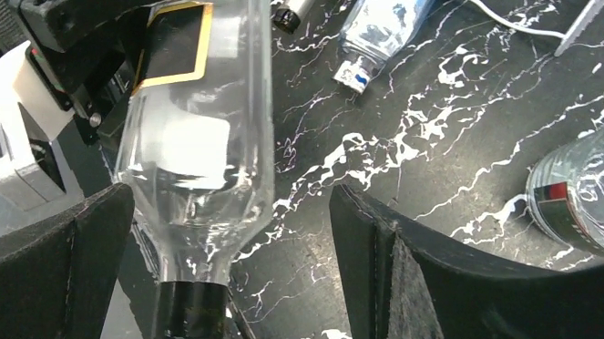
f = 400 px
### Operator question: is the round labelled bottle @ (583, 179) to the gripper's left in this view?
no

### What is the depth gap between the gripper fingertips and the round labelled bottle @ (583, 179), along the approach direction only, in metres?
0.049m in the pointing direction.

